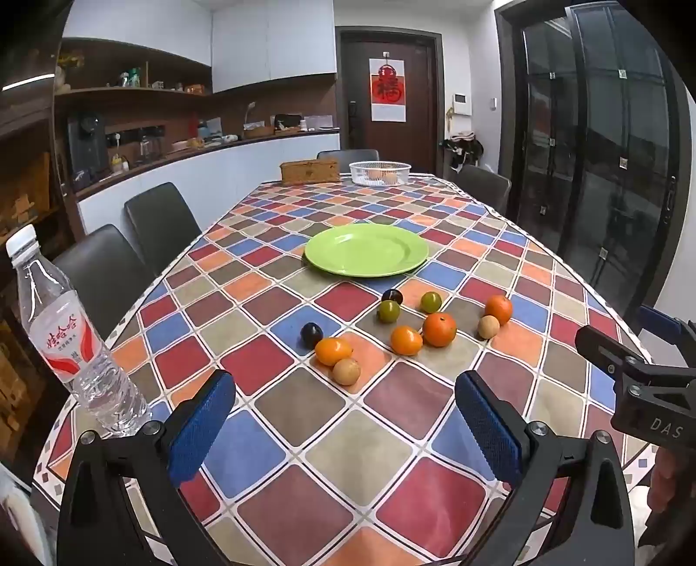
Query: i need the depth for the checked tablecloth seen at (392, 436)
Options: 8.2 inches | 2.9 inches | 1.7 inches | 4.9 inches
Result: 8.2 inches
Query: i need the depth for the spot at pixel (153, 176)
Options: 17.8 inches | 37.4 inches | 78.6 inches
Result: 37.4 inches
Query: i need the depth for the spot at pixel (122, 344)
Options: 6.3 inches | 12.0 inches
Result: 12.0 inches
Query: i need the depth for the spot at pixel (260, 332)
Options: 12.9 inches | 28.2 inches
Result: 12.9 inches
Query: i need the depth for the spot at pixel (473, 328)
Options: 22.6 inches | 12.3 inches
Result: 12.3 inches
Query: i need the depth for the spot at pixel (215, 392)
Options: 1.7 inches | 0.8 inches | 3.5 inches | 0.4 inches
Result: 3.5 inches
